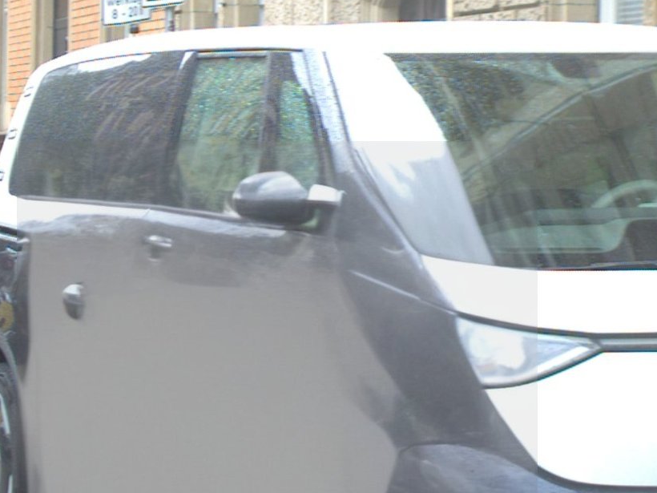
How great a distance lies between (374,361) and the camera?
265 inches

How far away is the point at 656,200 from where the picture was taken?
8.00 meters

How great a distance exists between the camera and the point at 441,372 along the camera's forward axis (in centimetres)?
659

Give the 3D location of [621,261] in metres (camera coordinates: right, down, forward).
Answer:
(0.71, 0.04, 6.73)

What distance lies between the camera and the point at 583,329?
654 cm

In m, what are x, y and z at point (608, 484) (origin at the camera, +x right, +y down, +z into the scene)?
(0.65, 0.55, 6.44)

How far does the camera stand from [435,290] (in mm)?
6624

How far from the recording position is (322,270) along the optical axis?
7.08 metres

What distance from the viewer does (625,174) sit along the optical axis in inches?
346

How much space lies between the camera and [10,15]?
101 feet

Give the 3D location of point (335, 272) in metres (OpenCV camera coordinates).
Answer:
(0.02, 0.07, 6.97)

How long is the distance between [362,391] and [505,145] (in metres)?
2.36

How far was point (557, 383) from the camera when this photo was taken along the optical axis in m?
6.54
